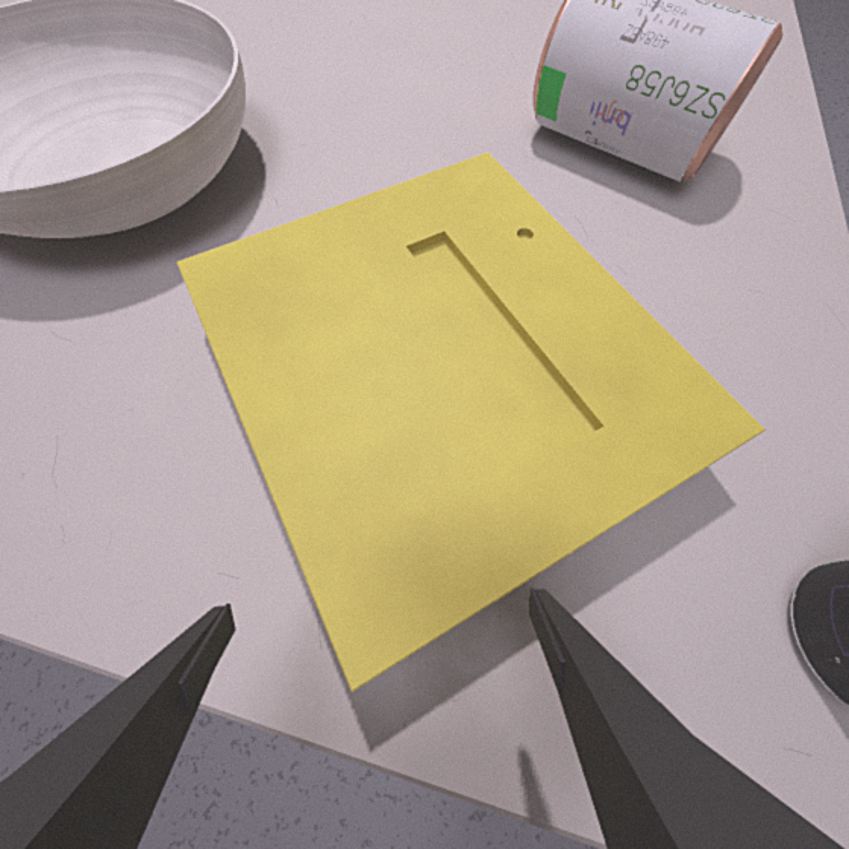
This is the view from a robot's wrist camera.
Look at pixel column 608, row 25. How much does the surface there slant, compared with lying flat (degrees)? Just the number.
40

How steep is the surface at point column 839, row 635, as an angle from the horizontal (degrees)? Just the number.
90

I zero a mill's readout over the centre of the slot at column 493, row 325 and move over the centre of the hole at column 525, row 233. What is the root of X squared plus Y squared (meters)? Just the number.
0.057

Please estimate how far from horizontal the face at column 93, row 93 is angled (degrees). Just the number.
38

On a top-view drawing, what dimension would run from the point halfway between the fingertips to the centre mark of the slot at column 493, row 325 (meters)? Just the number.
0.114

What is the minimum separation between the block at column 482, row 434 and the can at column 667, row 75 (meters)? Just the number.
0.073

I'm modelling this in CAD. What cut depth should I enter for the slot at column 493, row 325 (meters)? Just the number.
0.006

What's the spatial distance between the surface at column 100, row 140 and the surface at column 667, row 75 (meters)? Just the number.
0.350

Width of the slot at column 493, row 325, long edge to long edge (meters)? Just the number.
0.021

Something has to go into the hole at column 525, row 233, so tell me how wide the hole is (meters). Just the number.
0.008

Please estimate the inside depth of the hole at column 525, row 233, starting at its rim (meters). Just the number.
0.004

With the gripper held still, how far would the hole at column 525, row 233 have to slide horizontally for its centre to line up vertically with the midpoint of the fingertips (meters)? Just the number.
0.171

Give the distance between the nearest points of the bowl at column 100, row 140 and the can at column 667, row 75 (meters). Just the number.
0.171

